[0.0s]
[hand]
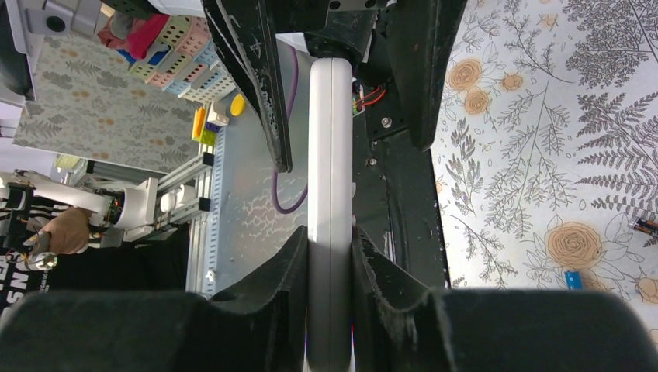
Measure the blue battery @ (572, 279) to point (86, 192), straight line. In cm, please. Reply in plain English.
About 105.9 cm, straight-line.
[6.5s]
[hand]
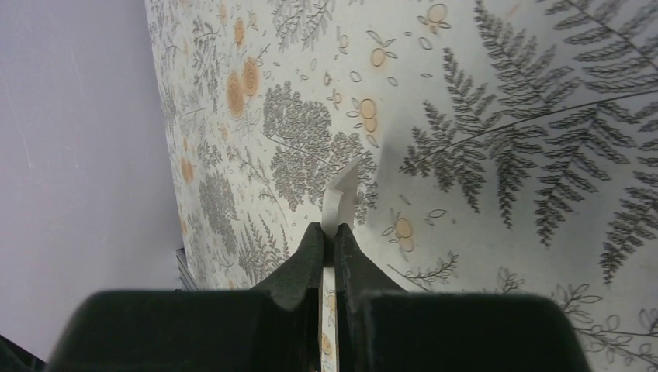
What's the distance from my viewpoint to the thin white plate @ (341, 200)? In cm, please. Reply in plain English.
It's roughly 12.8 cm from the lens.
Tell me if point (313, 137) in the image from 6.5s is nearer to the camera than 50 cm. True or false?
true
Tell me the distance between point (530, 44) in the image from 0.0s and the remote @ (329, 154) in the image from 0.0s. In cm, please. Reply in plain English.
About 33.4 cm.
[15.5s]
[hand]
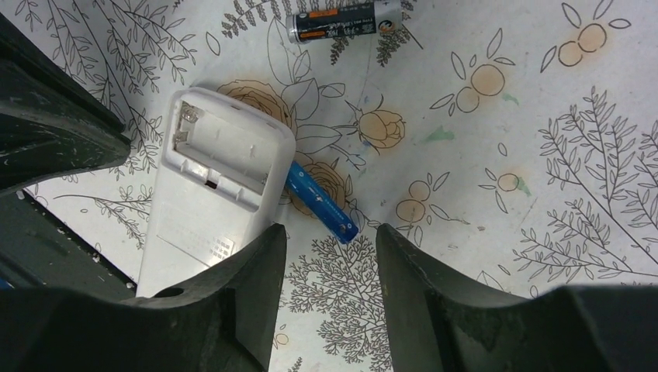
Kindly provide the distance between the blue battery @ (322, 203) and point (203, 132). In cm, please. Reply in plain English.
About 5.9 cm apart.
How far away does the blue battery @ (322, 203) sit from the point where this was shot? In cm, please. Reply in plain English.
14.3 cm, roughly.
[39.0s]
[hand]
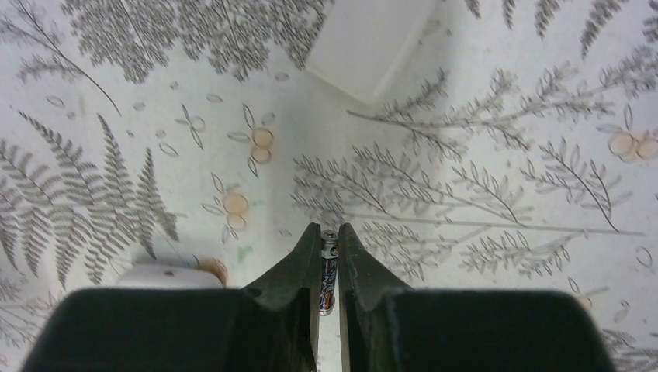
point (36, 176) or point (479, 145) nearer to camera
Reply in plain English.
Point (479, 145) is closest.
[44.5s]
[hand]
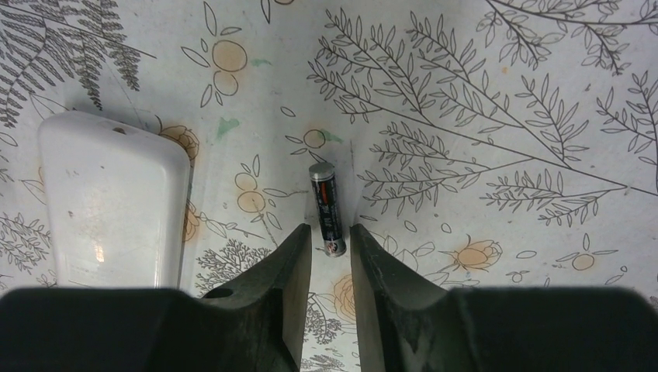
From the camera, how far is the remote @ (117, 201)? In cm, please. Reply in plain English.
Estimated at 13.3 cm.
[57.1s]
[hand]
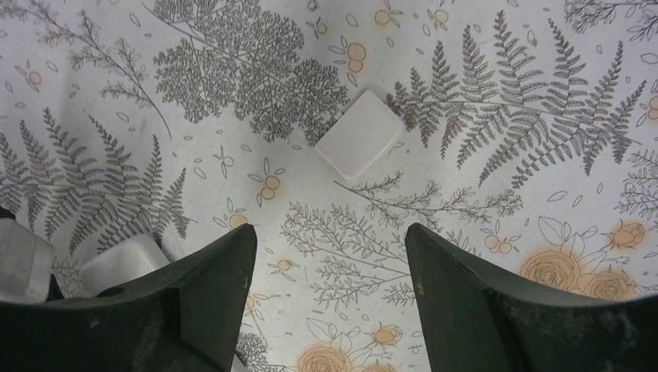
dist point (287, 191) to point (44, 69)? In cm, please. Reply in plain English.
My estimate is 17.1 cm.
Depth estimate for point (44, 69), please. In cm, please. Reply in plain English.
Somewhere near 20.9 cm.
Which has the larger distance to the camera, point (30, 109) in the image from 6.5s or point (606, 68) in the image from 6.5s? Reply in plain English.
Probably point (30, 109) in the image from 6.5s.
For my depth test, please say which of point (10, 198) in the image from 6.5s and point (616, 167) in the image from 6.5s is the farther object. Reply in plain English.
It would be point (10, 198) in the image from 6.5s.
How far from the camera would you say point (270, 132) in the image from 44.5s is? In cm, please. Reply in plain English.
Maybe 13.3 cm.
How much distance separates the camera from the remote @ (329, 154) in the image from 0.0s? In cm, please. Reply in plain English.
Roughly 12.4 cm.
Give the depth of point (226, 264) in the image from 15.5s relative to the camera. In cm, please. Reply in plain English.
Roughly 9.6 cm.
